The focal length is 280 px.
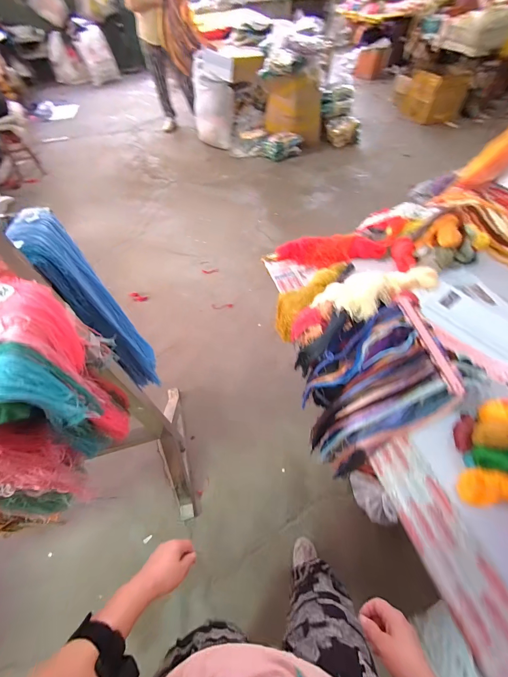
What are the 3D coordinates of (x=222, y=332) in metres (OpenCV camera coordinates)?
(-0.184, -0.034, 1.642)

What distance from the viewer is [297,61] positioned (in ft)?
6.822

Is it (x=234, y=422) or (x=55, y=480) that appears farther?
(x=234, y=422)

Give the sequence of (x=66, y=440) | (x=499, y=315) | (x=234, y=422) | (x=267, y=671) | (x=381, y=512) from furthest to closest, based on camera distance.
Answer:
(x=234, y=422), (x=381, y=512), (x=499, y=315), (x=66, y=440), (x=267, y=671)

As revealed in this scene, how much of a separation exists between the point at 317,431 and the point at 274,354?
2.242ft

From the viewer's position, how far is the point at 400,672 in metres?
0.333

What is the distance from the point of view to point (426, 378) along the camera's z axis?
71.3 cm

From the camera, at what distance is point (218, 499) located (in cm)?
115.1

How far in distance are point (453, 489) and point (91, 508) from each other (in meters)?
1.267

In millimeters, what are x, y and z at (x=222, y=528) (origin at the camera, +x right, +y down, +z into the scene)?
(-122, 749, 1101)

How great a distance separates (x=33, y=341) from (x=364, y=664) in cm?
67.8

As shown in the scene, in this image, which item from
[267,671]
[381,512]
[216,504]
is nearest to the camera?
[267,671]

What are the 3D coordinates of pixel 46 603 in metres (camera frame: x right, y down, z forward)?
(-0.746, 0.951, 1.003)

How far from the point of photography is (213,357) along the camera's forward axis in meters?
1.560

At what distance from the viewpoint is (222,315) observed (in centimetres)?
172.5

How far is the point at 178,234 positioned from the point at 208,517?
1886mm

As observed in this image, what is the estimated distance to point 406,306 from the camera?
80.3 centimetres

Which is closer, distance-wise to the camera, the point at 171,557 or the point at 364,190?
the point at 171,557

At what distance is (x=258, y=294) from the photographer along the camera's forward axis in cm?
181.9

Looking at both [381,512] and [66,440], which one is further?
[381,512]

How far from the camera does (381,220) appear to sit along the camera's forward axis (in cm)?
109.9

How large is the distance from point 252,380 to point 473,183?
1.229 m

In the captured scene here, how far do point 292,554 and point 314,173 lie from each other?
2730mm
